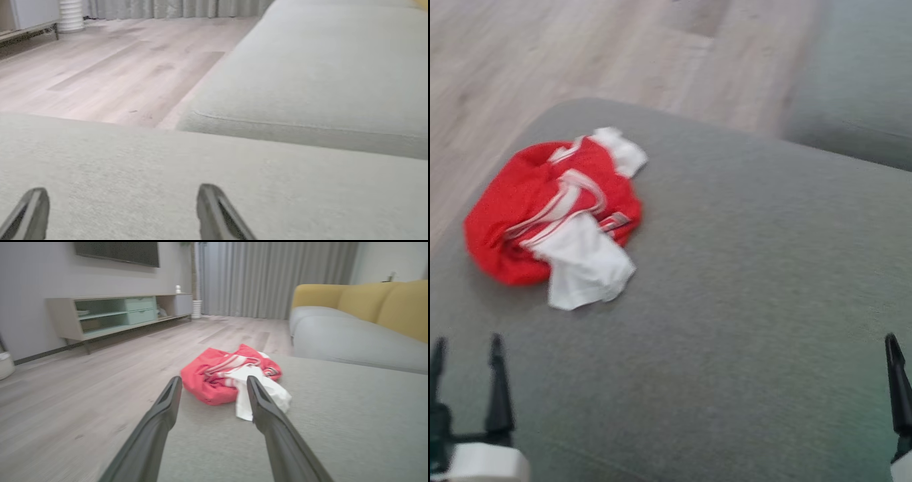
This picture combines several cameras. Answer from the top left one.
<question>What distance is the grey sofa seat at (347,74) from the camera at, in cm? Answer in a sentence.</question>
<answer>The camera sees the grey sofa seat at (347,74) at a depth of 68.3cm.</answer>
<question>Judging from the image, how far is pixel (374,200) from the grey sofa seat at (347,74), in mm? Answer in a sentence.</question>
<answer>The Euclidean distance from pixel (374,200) to the grey sofa seat at (347,74) measures 404mm.</answer>
